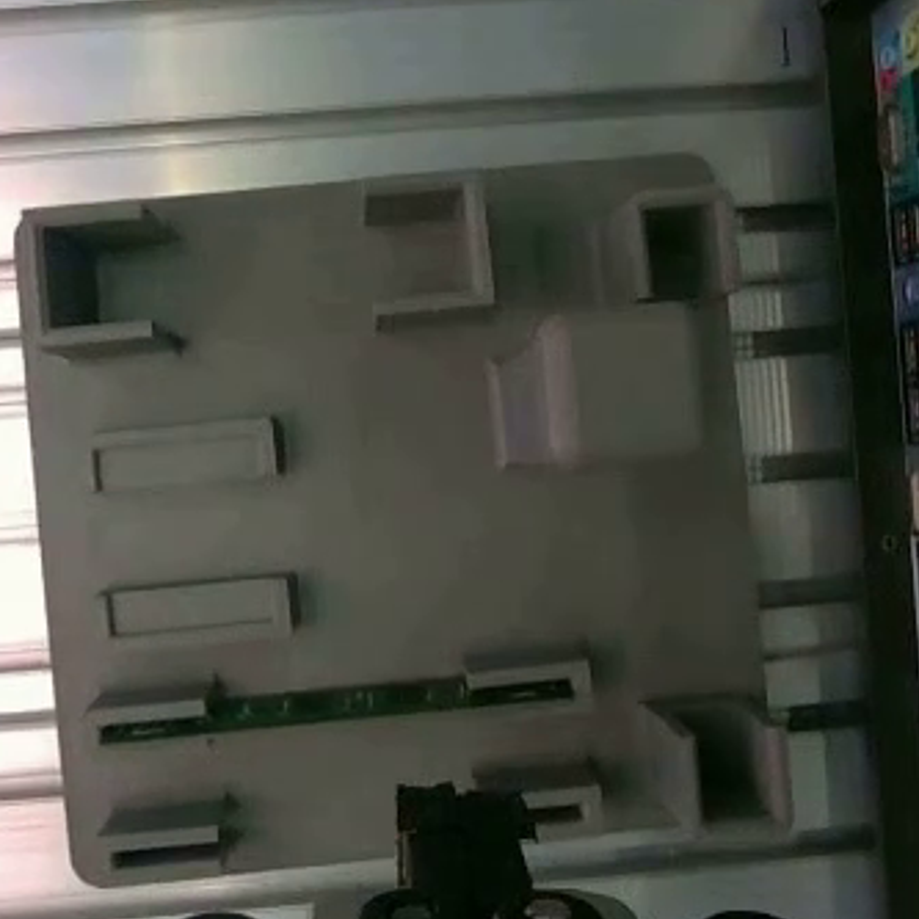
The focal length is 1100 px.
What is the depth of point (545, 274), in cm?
33.6
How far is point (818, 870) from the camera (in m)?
0.34
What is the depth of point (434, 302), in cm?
29.7
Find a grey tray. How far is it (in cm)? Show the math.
Location: (340, 321)
Endpoints: (43, 554), (749, 488)
Span in pixels = sqrt((749 - 43)**2 + (554 - 488)**2) = 709 px
True span ~ 21.7 cm
Depth = focal length * true span / span in pixels = 1100 * 21.7 / 709 = 33.7 cm
